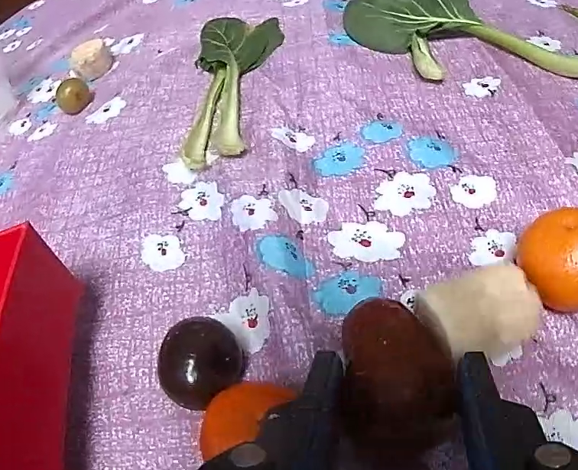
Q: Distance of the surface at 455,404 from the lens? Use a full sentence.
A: The estimated depth of the surface at 455,404 from the camera is 0.108 meters.
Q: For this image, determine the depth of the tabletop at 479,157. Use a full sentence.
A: The estimated depth of the tabletop at 479,157 from the camera is 0.193 meters.
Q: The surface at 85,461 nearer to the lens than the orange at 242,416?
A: No
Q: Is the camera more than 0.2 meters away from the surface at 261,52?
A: Yes
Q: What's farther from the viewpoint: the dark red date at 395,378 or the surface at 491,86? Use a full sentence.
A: Of the dark red date at 395,378 and the surface at 491,86, the more distant from the viewpoint is the surface at 491,86.
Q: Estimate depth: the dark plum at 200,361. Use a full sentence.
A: From where the picture was taken, the dark plum at 200,361 is about 0.134 meters away.
